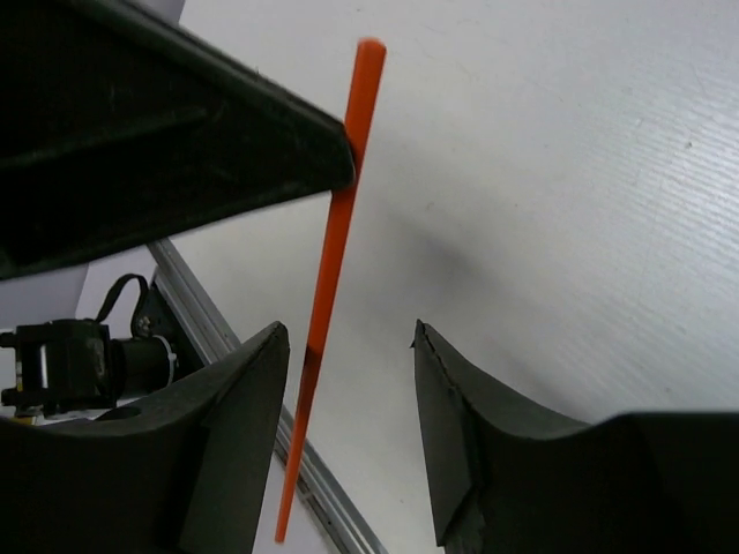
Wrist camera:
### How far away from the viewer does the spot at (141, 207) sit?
Around 0.103 m.

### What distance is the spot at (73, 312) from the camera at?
Around 0.714 m.

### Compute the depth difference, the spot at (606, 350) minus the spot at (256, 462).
Around 0.110 m.

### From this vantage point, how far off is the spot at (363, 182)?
Around 0.328 m.

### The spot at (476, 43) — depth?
Around 0.272 m.

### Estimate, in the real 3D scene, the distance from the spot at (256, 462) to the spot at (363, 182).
Around 0.250 m.

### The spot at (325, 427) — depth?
Around 0.340 m.

